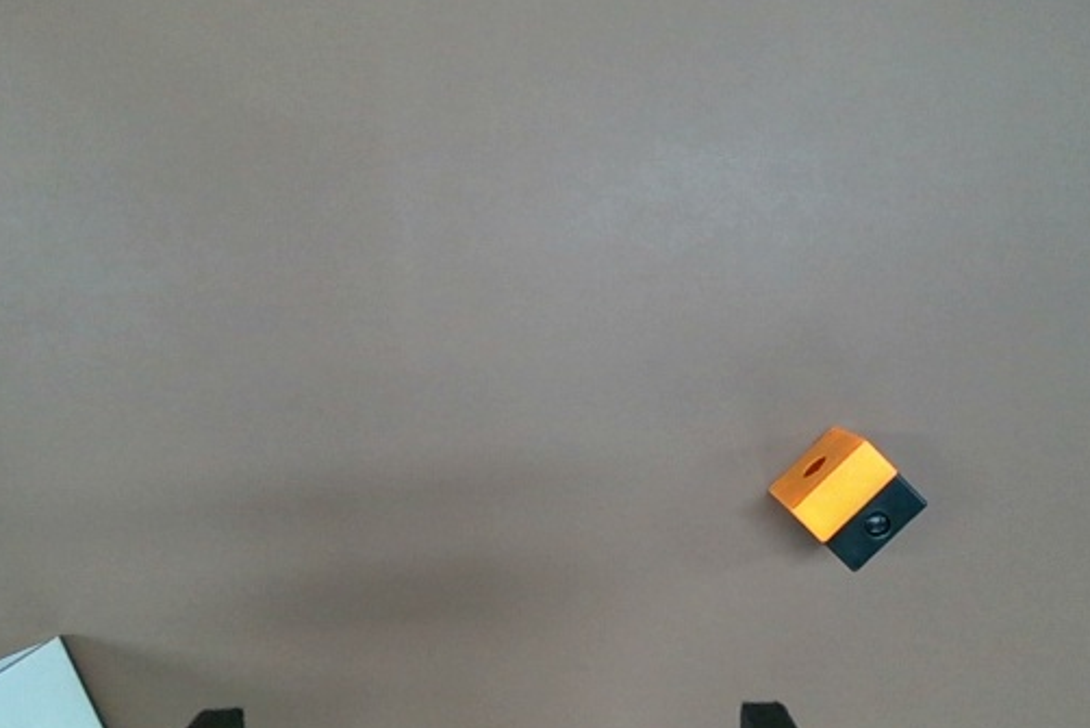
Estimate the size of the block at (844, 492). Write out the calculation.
Physical size: about 8.5 cm
Edges: (806, 454), (890, 538)
Apparent size = sqrt((890 - 806)^2 + (538 - 454)^2) = 119 px
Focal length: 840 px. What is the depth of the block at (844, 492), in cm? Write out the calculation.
Depth = focal length * physical size / apparent size = 840 * 8.5 / 119 = 60.0 cm
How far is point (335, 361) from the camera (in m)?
0.655
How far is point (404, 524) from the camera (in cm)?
67.0
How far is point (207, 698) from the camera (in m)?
0.693
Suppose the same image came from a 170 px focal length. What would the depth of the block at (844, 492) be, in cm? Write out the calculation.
Depth = focal length * physical size / apparent size = 170 * 8.5 / 119 = 12.1 cm
